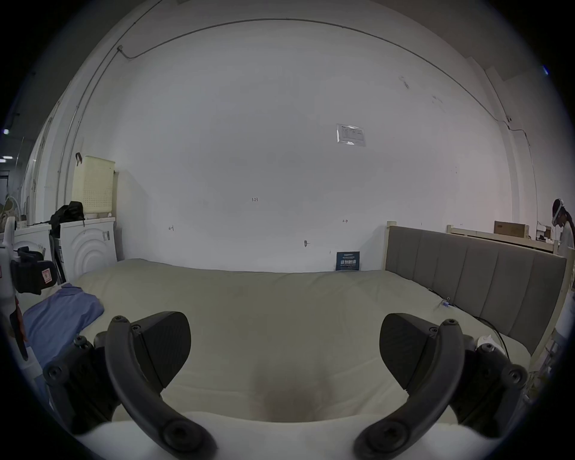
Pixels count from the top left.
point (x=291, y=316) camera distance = 55.8 cm
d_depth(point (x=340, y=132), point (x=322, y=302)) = 39.6 cm
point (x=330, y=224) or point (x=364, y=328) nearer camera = point (x=364, y=328)
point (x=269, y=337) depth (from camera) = 44.1 cm
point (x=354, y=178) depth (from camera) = 109.3 cm
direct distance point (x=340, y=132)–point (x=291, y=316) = 118.6 cm
